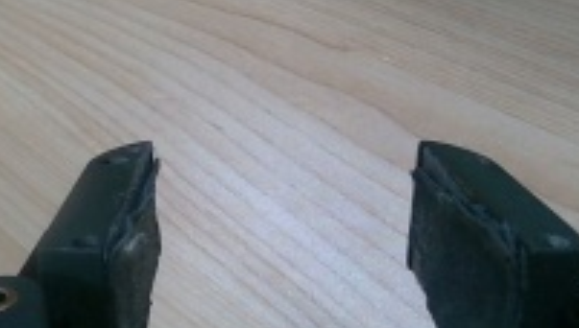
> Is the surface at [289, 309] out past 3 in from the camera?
Yep
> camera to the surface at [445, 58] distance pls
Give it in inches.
8.0 in
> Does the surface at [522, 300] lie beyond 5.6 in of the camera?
Nope
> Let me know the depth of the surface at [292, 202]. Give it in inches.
7.2 in
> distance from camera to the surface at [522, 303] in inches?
2.9 in
